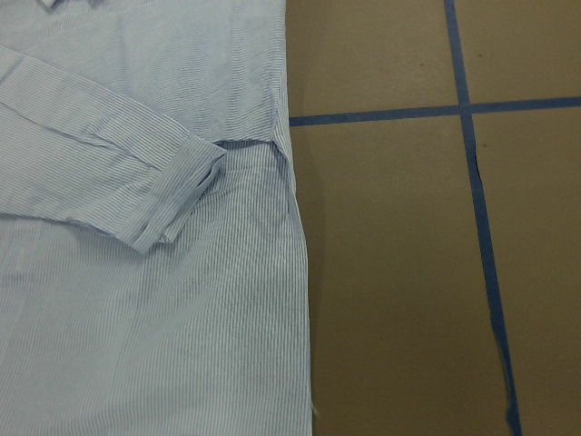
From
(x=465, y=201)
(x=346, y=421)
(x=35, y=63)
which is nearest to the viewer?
(x=346, y=421)

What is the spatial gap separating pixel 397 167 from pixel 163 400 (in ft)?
0.880

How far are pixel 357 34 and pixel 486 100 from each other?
5.51 inches

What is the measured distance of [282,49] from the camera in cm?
41.3

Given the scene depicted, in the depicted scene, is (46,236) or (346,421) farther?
(46,236)

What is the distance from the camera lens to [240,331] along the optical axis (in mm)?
332

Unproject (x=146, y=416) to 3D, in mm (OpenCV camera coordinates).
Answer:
(-111, 152, 320)

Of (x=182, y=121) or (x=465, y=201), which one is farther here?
(x=182, y=121)

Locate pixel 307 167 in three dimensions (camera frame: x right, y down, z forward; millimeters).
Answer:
(14, -44, 379)

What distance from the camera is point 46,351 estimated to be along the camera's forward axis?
0.347m

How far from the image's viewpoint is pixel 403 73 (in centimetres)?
39.8

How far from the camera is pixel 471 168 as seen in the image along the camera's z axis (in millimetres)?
359

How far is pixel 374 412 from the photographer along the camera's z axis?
308mm

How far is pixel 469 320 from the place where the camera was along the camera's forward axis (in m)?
0.321

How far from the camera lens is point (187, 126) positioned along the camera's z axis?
1.324ft

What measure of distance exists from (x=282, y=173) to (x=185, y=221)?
9.6 cm

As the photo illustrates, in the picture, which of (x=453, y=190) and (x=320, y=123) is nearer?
(x=453, y=190)

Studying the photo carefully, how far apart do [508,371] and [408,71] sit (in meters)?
0.272

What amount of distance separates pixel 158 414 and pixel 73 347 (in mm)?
94

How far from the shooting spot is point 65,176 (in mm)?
397

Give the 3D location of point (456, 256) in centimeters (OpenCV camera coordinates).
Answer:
(13.2, 3.2, 33.7)

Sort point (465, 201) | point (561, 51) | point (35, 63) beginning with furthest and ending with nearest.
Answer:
1. point (35, 63)
2. point (561, 51)
3. point (465, 201)

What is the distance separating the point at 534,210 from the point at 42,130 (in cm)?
46.6
